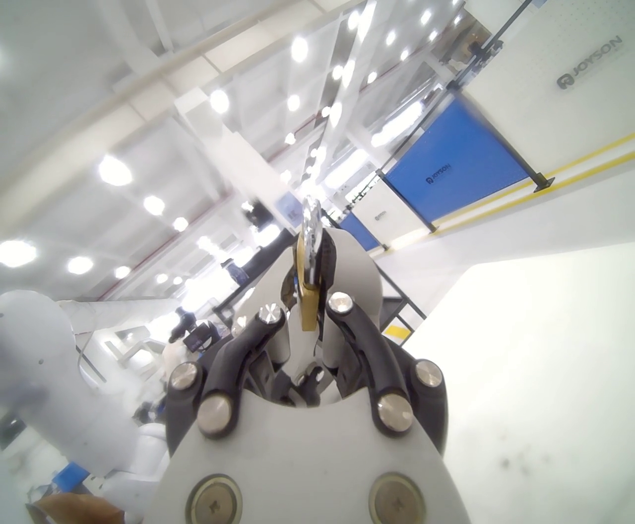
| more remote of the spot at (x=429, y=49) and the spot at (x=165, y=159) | The spot at (x=429, y=49) |
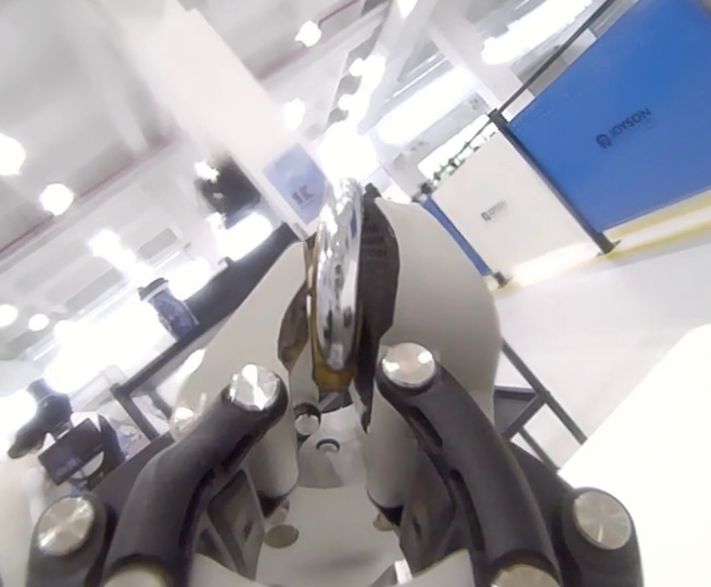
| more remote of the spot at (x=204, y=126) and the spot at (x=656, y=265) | The spot at (x=204, y=126) |
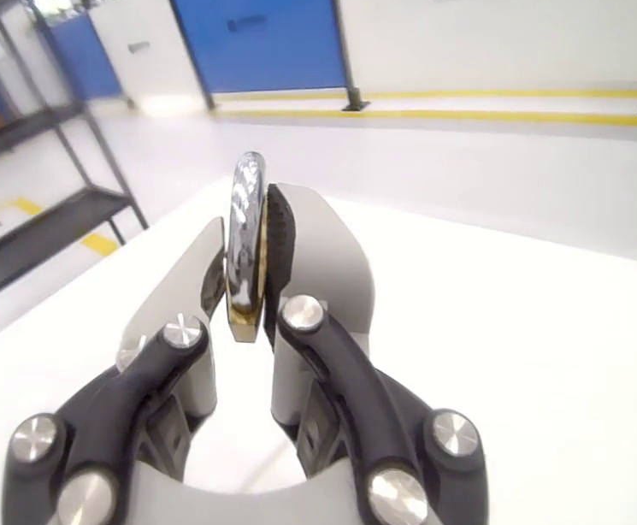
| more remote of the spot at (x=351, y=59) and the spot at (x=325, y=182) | The spot at (x=351, y=59) |
